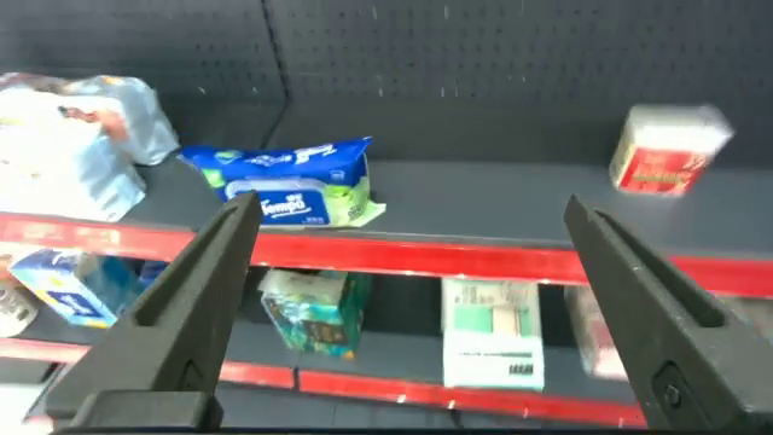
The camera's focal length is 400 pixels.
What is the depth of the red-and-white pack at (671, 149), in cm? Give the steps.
Real span ≈ 9.8 cm
Opposite edges: (671, 106), (671, 195)
Span in the image = 195 - 106 = 89 px
Distance = focal length * real span / span in the image = 400 * 9.8 / 89 = 44.0 cm
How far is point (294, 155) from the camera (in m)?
0.40
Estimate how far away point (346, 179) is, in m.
0.40
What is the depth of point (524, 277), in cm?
43.7
